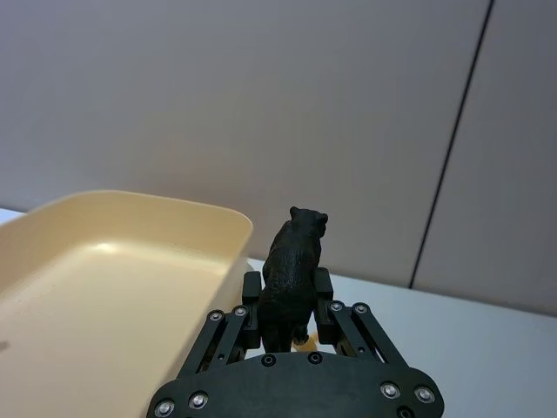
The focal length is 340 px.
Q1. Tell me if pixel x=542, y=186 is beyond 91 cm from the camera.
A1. no

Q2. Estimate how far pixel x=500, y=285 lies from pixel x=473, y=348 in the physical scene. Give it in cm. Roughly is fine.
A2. 12 cm

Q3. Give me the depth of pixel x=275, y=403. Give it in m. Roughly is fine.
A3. 0.10 m

